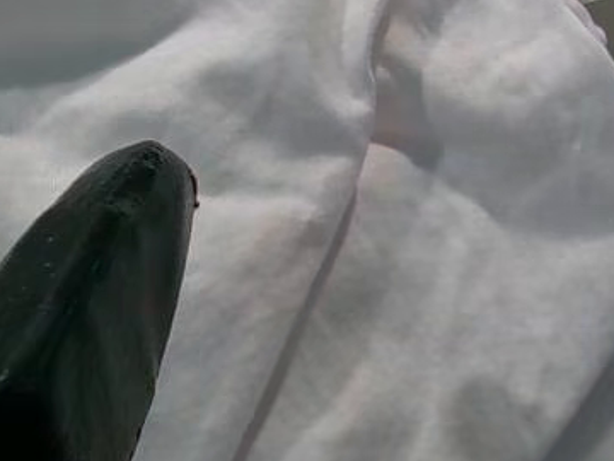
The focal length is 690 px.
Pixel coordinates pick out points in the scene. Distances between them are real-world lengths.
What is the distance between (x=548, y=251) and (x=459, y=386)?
1.63 inches

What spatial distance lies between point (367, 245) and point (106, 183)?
0.282 feet

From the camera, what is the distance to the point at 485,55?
167 millimetres

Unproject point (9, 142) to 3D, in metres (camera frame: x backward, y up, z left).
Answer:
(-0.150, 0.019, 0.063)

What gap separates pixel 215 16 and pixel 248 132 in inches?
1.10

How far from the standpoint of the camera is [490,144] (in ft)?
0.553

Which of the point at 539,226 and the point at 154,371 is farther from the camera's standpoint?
the point at 539,226

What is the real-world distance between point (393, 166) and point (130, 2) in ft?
0.227

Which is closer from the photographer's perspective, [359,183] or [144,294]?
[144,294]

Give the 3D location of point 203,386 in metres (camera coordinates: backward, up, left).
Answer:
(-0.142, -0.031, 0.020)

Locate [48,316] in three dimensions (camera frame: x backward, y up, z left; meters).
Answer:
(-0.063, -0.007, 0.023)

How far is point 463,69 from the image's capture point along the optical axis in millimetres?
166

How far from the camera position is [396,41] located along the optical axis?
0.522 feet

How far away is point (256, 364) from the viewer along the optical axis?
5.67 inches

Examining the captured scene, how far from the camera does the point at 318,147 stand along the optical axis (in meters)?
0.152

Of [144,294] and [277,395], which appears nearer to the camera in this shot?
[144,294]

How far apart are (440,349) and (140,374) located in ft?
0.322

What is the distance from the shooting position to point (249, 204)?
0.148m

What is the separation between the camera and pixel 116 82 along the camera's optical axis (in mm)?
151

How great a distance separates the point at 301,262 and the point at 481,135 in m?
0.058

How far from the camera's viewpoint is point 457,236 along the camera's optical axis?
0.554ft
